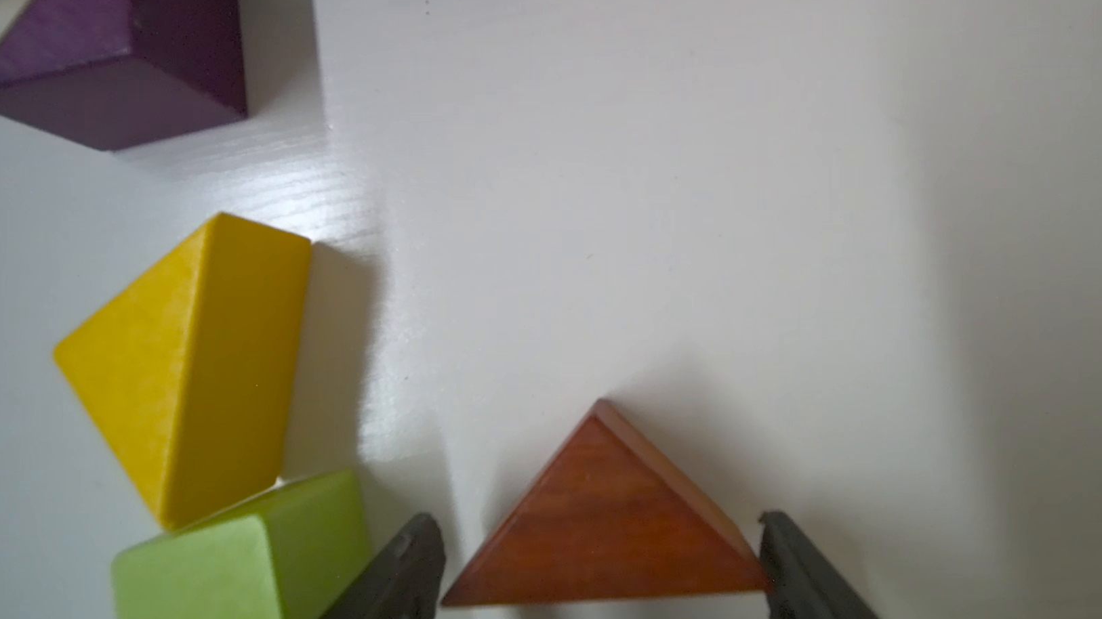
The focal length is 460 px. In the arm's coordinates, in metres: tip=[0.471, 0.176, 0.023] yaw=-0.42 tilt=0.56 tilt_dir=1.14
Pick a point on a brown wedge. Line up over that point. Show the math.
Brown wedge: at (609, 539)
Where the gripper would land: (596, 542)
Error right in the image ≈ 0.003 m
Error up in the image ≈ 0.005 m
Image right, in the arm's axes = (cos(yaw), sin(yaw)) = (cos(-0.42), sin(-0.42)) = (0.913, -0.408)
Image up, in the arm's axes = (-sin(yaw), cos(yaw)) = (0.408, 0.913)
Move = error right * image right + error up * image up = 0.003 * (0.913, -0.408) + 0.005 * (0.408, 0.913) = (0.005, 0.003) m
Goal = tip + move = (0.471, 0.176) + (0.005, 0.003) = (0.476, 0.179) m
Distance to move = sqrt(0.005^2 + 0.003^2) = 0.006 m
Lined up before moving (within 0.02 m)? 0.006 < 0.02, so yes
